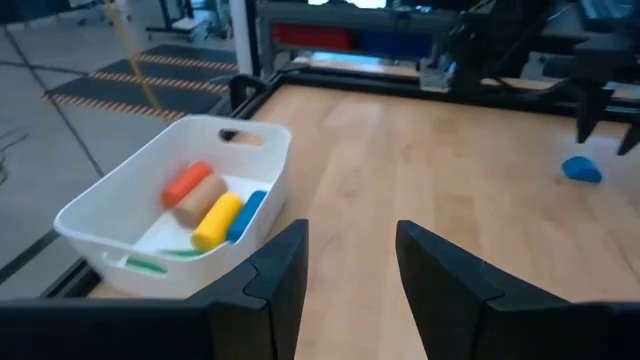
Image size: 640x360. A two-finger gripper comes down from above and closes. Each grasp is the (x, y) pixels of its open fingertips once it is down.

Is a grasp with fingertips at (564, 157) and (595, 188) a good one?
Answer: Yes

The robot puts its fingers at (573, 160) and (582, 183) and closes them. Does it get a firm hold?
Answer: Yes

